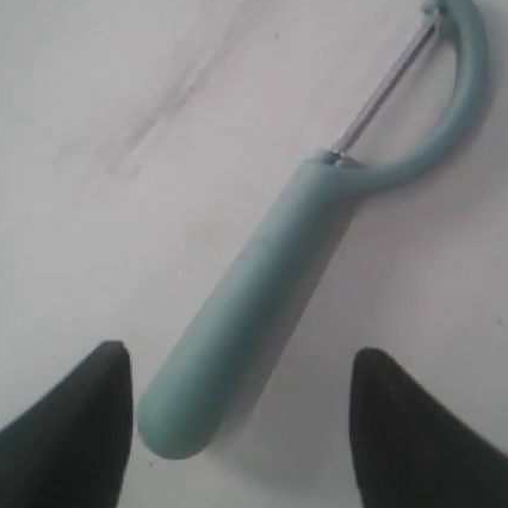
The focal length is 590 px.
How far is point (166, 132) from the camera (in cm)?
18.6
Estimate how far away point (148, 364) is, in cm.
18.8
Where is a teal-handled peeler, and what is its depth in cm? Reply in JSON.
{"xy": [266, 296], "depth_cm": 16.5}
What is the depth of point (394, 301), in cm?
17.8
